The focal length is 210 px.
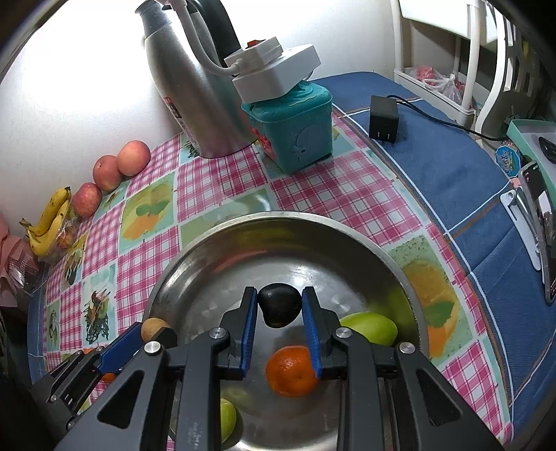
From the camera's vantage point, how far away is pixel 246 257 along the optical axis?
19.4cm

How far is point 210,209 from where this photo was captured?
0.796ft

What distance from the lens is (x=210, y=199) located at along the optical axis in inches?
9.86

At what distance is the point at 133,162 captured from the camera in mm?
319

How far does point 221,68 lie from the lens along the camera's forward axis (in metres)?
0.118

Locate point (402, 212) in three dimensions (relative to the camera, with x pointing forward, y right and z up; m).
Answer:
(0.184, 0.125, 0.026)

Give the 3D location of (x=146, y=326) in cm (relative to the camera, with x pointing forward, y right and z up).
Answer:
(13.4, -10.3, -6.9)

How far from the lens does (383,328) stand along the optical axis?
0.119 m

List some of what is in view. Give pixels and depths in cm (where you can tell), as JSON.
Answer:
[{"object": "small dark fruit", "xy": [280, 304], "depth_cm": 11.4}, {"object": "green fruit", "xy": [370, 328], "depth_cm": 12.0}, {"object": "bowl", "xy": [278, 215], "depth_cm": 17.5}, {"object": "brown fruit", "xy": [153, 328]}, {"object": "black adapter", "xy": [383, 118], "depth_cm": 20.4}]

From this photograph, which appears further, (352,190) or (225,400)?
(352,190)

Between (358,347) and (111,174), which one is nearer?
(358,347)

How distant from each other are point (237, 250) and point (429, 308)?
0.587 ft

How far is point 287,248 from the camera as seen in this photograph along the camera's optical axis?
0.185 m

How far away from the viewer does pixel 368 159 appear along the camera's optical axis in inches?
8.84

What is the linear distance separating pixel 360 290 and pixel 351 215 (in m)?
0.075

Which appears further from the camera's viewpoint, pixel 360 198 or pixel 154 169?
pixel 154 169

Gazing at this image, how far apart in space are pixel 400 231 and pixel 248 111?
0.191 metres

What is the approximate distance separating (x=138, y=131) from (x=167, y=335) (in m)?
0.418
